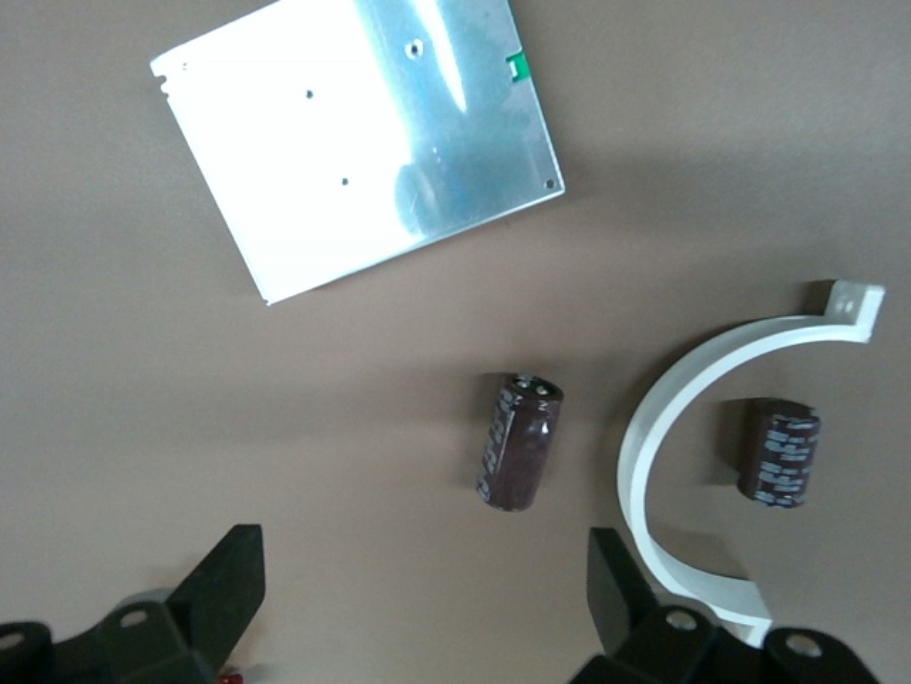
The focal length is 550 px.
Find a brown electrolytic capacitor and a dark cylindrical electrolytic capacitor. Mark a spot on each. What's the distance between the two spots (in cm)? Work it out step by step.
Brown electrolytic capacitor: at (776, 466), depth ≈ 25.9 cm
Dark cylindrical electrolytic capacitor: at (527, 412), depth ≈ 25.4 cm
Difference in the image plane ≈ 12.1 cm
Depth difference = 25.9 - 25.4 = 0.5 cm
Straight-line distance = √(difference in the image plane² + depth difference²) = √(12.1² + 0.5²) = 12.1 cm
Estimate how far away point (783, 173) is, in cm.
24.4
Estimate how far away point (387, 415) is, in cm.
28.4
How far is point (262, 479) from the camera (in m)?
0.30
